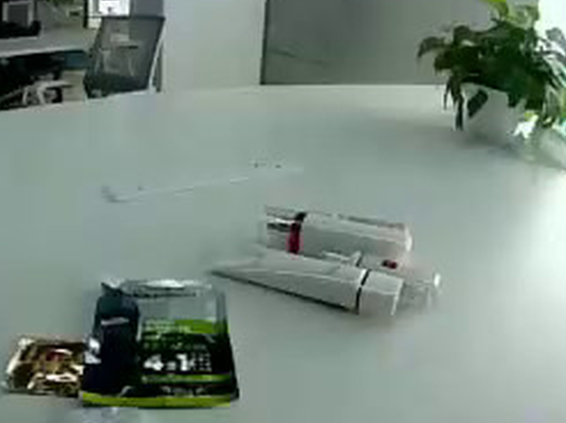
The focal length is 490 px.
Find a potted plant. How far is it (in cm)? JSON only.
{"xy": [502, 67], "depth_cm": 93.4}
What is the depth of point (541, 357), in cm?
37.5
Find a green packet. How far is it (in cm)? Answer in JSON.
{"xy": [162, 332], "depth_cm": 39.4}
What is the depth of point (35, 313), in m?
0.406
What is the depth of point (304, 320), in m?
0.422
